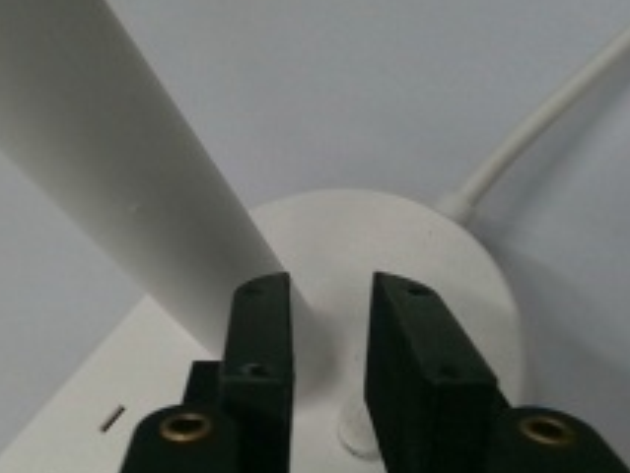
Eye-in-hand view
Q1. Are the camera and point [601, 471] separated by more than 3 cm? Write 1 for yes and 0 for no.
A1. 1

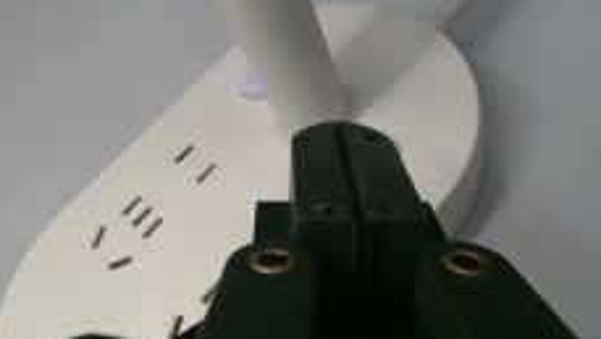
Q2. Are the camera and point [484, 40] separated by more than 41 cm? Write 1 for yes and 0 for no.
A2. 0

